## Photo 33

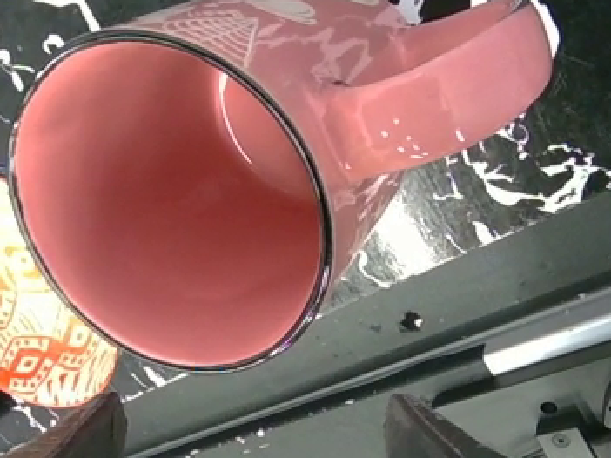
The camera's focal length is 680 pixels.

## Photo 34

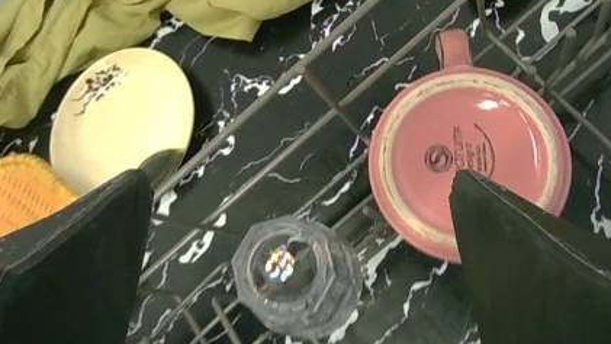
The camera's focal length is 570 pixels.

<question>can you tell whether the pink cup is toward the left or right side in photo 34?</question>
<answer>Right</answer>
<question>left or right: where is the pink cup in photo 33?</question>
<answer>Left</answer>
